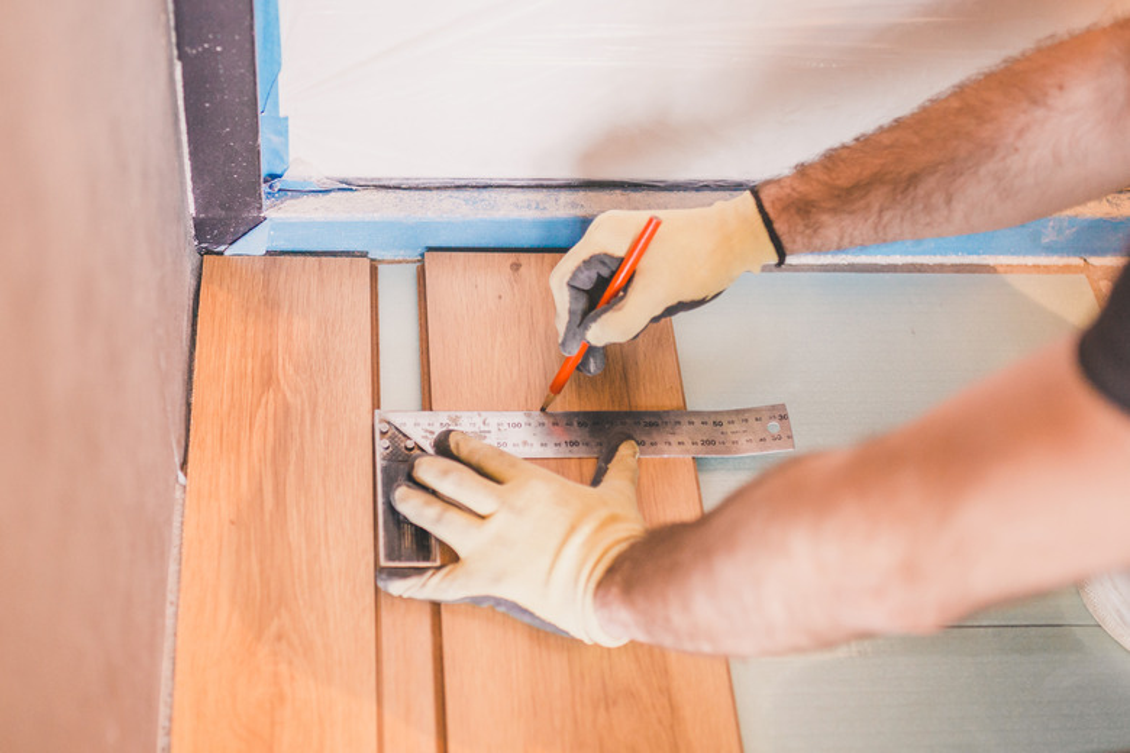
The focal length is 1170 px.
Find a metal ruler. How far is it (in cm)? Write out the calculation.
Location: (557, 445)
Opposite edges: (377, 480), (785, 410)
Apparent size = sqrt((785 - 377)^2 + (480 - 410)^2) = 414 px
Real size: about 30.8 cm
Depth = focal length * real size / apparent size = 1170 * 30.8 / 414 = 87.0 cm
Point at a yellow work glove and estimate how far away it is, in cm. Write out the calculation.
Location: (520, 533)
Opposite edges: (396, 507), (622, 550)
Apparent size = sqrt((622 - 396)^2 + (550 - 507)^2) = 230 px
Real size: about 15.2 cm
Depth = focal length * real size / apparent size = 1170 * 15.2 / 230 = 77.3 cm
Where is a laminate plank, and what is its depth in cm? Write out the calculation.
Location: (277, 513)
Opposite edges: (273, 747), (286, 261)
Apparent size = sqrt((286 - 273)^2 + (747 - 261)^2) = 486 px
Real size: about 33.2 cm
Depth = focal length * real size / apparent size = 1170 * 33.2 / 486 = 79.9 cm
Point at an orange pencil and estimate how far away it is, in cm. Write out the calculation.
Location: (604, 301)
Opposite edges: (542, 410), (656, 217)
Apparent size = sqrt((656 - 542)^2 + (410 - 217)^2) = 224 px
Real size: about 15.6 cm
Depth = focal length * real size / apparent size = 1170 * 15.6 / 224 = 81.5 cm
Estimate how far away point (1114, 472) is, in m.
0.52
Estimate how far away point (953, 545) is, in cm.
54.9
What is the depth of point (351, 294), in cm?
90.9
